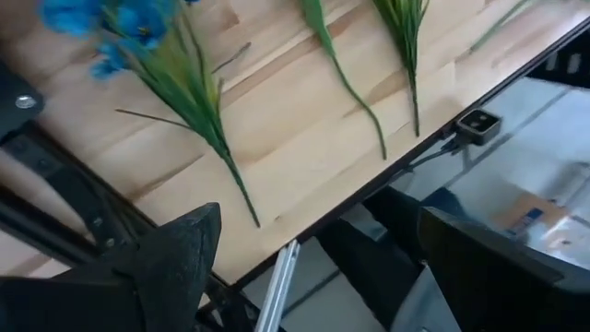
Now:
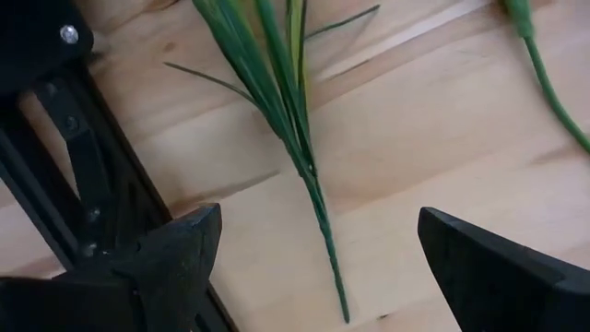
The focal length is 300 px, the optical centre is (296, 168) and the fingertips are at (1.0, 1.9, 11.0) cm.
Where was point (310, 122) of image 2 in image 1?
[222, 124]
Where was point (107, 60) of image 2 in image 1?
[46, 105]
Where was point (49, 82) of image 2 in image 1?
[14, 139]
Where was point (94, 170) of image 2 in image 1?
[80, 192]
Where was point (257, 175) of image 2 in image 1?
[188, 160]
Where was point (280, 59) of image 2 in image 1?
[203, 98]
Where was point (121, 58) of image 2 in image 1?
[57, 100]
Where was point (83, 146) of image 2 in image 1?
[64, 179]
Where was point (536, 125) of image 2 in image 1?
[341, 98]
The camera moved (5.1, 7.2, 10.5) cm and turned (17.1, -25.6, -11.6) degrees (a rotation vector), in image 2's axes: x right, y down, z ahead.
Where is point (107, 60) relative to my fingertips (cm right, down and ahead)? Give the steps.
Match in image 1: (46, 105)
Lens distortion: small
Without the rotation = (46, 105) rotated by (-17.1, 25.6, 11.6) degrees = (229, 174)
Shift in x = 229 - 107 = 122 px
Pixels from centre = 229 - 296 = -67 px
Depth = (focal length · move right - pixels from centre · move ahead) / shift = (300 · 5.1 - (-67) · 10.5) / 122 = (1530 - (-703.5)) / 122 = 2233.5 / 122 = 18.3 cm
Right of the camera ≈ -11.7 cm
Down from the camera ≈ -6.7 cm
Offset = (right, down, depth) - fingertips = (-11.7, -6.7, 18.3) - (1.0, 1.9, 11.0) = (-12.7, -8.6, 7.3) cm
Between the fingers? no
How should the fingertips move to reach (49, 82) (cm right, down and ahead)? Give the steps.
Match in image 1: (14, 139)
Lens distortion: small
Without the rotation = (14, 139) rotated by (-17.1, 25.6, 11.6) degrees = (201, 195)
Shift in x = 201 - 49 = 152 px
Pixels from centre = 201 - 296 = -95 px
Depth = (focal length · move right - pixels from centre · move ahead) / shift = (300 · 5.1 - (-95) · 10.5) / 152 = (1530 - (-997.5)) / 152 = 2527.5 / 152 = 16.6 cm
Right of the camera ≈ -13.9 cm
Down from the camera ≈ -4.8 cm
Offset = (right, down, depth) - fingertips = (-13.9, -4.8, 16.6) - (1.0, 1.9, 11.0) = (-14.9, -6.7, 5.6) cm
Between the fingers? no
